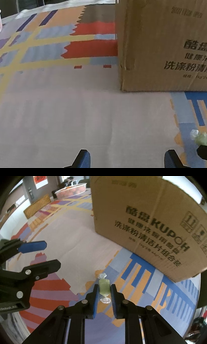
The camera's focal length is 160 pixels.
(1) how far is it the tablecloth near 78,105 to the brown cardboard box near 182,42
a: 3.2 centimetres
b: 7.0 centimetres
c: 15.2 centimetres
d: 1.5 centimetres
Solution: c
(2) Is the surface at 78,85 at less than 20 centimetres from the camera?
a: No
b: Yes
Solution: a
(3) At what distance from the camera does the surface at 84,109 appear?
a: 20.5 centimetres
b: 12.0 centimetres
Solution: a
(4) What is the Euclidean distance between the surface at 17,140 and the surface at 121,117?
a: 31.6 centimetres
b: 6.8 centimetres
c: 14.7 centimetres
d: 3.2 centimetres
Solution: c
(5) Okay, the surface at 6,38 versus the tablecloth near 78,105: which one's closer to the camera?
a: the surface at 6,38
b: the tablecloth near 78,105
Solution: b
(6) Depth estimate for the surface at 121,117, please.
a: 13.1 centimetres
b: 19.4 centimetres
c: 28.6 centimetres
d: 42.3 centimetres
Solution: b
